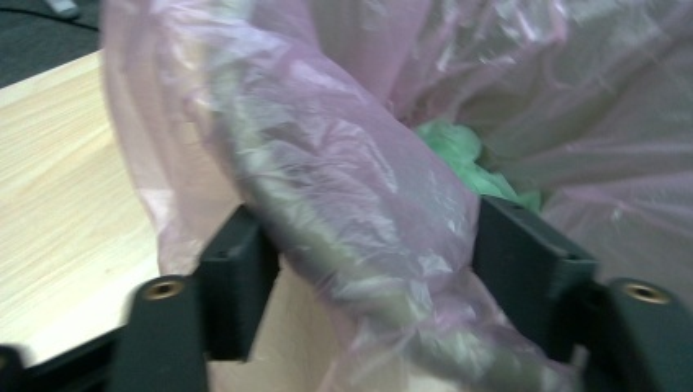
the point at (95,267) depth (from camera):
0.257 metres
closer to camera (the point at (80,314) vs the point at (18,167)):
The point at (80,314)
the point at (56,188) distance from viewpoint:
0.283 metres
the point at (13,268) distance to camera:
0.250 metres
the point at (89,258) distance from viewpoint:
0.259 metres
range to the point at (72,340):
0.232 metres
